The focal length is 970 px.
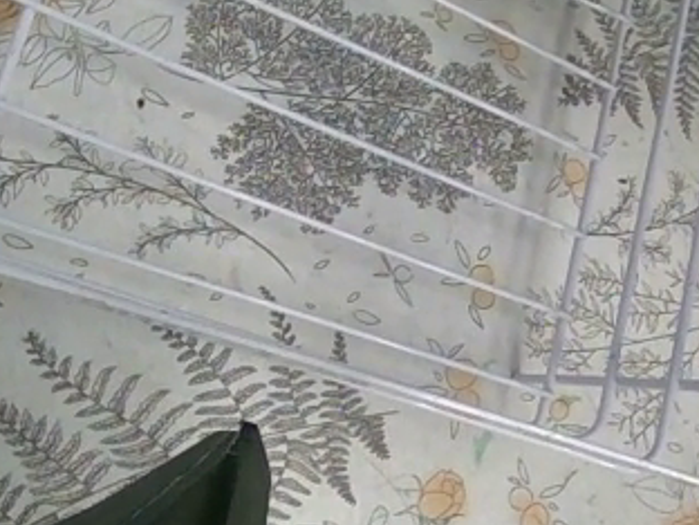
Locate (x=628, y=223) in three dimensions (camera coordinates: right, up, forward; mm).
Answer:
(113, 16, 381)

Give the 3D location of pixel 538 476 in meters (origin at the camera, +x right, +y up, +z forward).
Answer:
(0.071, -0.080, 0.349)

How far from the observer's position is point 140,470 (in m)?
0.30

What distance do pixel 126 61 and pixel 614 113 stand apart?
0.618 feet

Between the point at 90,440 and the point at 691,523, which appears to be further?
the point at 691,523

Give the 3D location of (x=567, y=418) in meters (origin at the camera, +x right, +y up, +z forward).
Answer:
(0.083, -0.059, 0.357)

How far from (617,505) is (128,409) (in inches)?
7.27

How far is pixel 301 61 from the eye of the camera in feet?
1.12

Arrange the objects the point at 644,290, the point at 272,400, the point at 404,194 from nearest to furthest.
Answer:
the point at 272,400 < the point at 404,194 < the point at 644,290

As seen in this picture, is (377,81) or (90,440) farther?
(377,81)

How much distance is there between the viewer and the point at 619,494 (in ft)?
1.18

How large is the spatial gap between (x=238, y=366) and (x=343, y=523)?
0.06 metres

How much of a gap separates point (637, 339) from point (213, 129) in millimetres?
181

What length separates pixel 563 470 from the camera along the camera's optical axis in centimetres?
35.3

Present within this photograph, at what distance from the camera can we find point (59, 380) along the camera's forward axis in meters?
0.30

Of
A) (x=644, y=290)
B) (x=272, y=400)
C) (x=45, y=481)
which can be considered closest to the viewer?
(x=45, y=481)

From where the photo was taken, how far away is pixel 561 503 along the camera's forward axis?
1.151ft

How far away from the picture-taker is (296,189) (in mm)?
335

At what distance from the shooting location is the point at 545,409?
0.35 metres

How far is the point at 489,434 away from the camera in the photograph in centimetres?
34.6

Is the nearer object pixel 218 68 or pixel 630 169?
pixel 218 68

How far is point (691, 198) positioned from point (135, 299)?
228 millimetres

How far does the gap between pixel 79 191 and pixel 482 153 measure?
142 mm
